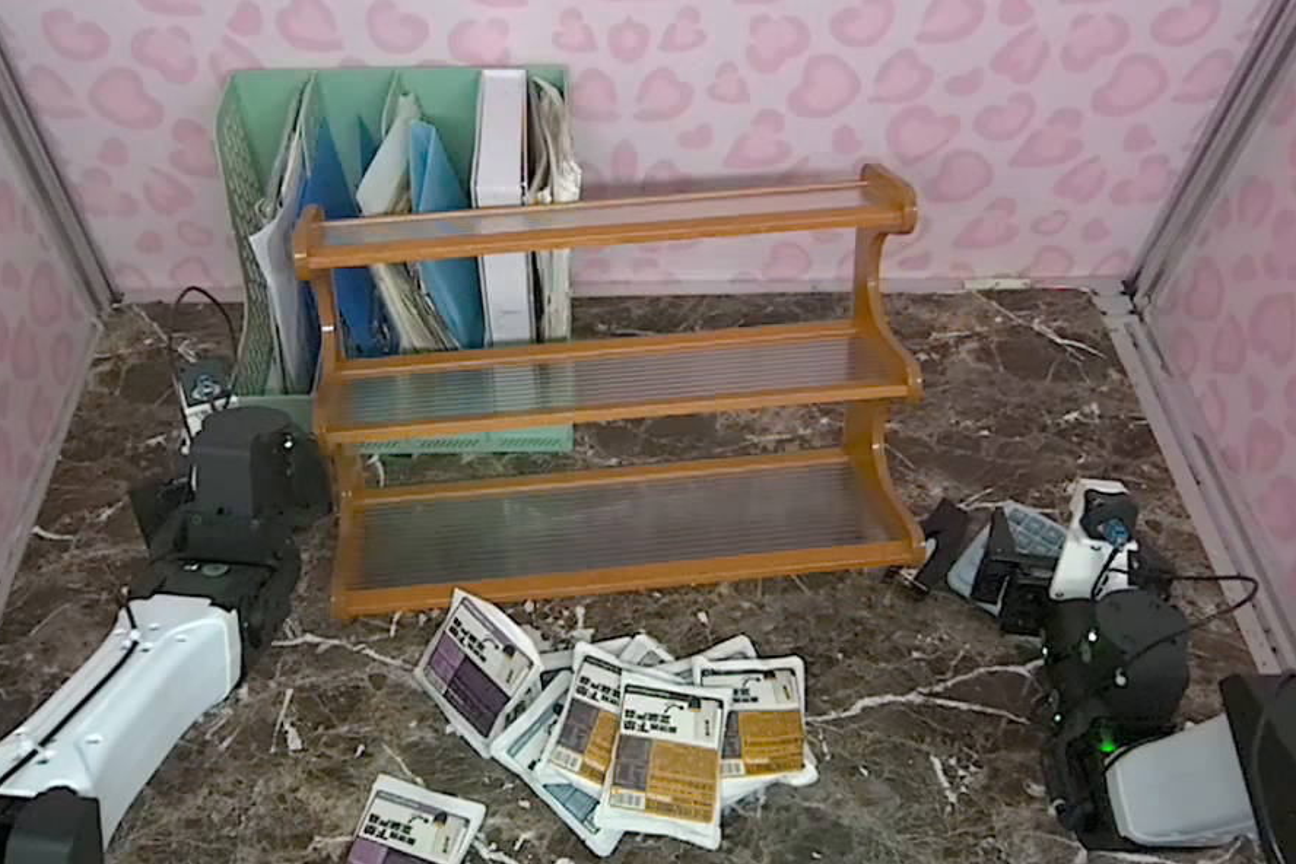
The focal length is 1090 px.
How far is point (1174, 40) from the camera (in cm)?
103.9
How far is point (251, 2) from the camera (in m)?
1.01
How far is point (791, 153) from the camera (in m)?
1.15
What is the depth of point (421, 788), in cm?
88.0
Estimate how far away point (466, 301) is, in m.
1.04
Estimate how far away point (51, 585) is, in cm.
101.1
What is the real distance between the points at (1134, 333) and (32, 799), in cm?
117.5
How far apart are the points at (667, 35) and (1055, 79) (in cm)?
38.8
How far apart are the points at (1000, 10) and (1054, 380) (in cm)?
38.5
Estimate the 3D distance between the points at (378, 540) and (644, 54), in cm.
53.5
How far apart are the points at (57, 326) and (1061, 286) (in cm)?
113.5
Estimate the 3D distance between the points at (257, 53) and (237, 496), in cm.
54.4
